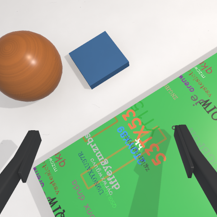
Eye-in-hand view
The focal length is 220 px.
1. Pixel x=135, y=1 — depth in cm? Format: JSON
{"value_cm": 26.1}
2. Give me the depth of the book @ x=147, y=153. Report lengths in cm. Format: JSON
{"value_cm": 18.1}
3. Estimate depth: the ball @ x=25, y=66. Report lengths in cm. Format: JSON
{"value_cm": 18.3}
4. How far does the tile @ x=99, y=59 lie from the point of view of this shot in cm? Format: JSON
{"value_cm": 23.3}
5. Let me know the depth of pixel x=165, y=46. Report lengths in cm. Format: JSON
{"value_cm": 23.7}
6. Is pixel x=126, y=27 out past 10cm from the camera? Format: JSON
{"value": true}
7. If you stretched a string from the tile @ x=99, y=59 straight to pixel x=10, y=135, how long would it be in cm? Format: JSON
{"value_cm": 12.2}
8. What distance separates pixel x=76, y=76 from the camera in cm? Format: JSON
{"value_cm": 24.1}
